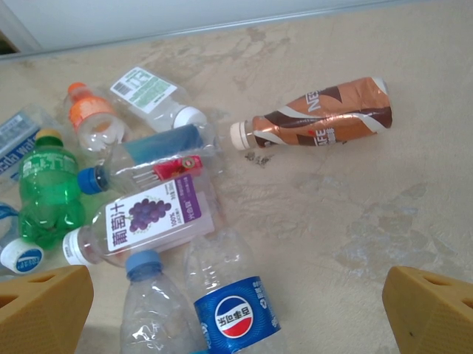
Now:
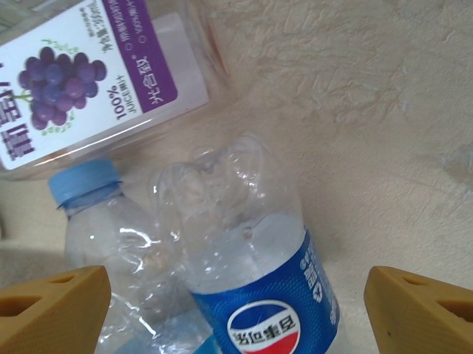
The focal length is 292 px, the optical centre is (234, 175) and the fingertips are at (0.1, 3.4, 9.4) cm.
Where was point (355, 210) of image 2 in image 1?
[293, 285]
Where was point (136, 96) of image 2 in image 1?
[182, 216]
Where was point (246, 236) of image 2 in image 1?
[227, 263]
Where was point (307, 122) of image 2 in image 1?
[264, 238]
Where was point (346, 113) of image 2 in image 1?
[282, 233]
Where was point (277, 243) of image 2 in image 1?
[241, 270]
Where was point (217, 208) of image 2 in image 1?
[215, 250]
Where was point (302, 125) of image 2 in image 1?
[261, 240]
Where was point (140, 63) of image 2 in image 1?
[187, 203]
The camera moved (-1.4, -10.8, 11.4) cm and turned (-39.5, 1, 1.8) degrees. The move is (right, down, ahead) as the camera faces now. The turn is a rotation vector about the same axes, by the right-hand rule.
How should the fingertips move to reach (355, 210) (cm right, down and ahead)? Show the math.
Match in image 1: (293, 285)
Lens distortion: small
Corrected for the turn = (293, 285) rotated by (39.5, -1, -1.8) degrees = (287, 73)
Parallax in y = 73 - 210 = -137 px
Pixels from centre = 73 - 175 = -102 px
Depth = (focal length * move down - pixels from centre * move ahead) / parallax = (292 * (-10.8) - (-102) * 11.4) / (-137) = (-3153.6 - (-1162.8)) / (-137) = -1990.8 / (-137) = 14.5 cm
Right of the camera = (x - centre x) * depth / focal length = (355 - 234) * 14.5 / 292 = 6.0 cm
Down from the camera = (y - centre y) * depth / focal length = (210 - 175) * 14.5 / 292 = 1.7 cm
From the fingertips = (right, down, depth) - fingertips = (6.0, 1.7, 14.5) - (0.1, 3.4, 9.4) = (5.9, -1.7, 5.1) cm
Between the fingers? no
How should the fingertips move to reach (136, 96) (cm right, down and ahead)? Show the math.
Match in image 1: (182, 216)
Lens distortion: small
Corrected for the turn = (182, 216) rotated by (39.5, -1, -1.8) degrees = (166, -2)
Parallax in y = -2 - 96 = -98 px
Pixels from centre = -2 - 175 = -177 px
Depth = (focal length * move down - pixels from centre * move ahead) / parallax = (292 * (-10.8) - (-177) * 11.4) / (-98) = (-3153.6 - (-2017.8)) / (-98) = -1135.8 / (-98) = 11.6 cm
Right of the camera = (x - centre x) * depth / focal length = (136 - 234) * 11.6 / 292 = -3.9 cm
Down from the camera = (y - centre y) * depth / focal length = (96 - 175) * 11.6 / 292 = -3.1 cm
From the fingertips = (right, down, depth) - fingertips = (-3.9, -3.1, 11.6) - (0.1, 3.4, 9.4) = (-4.0, -6.5, 2.2) cm
Between the fingers? no
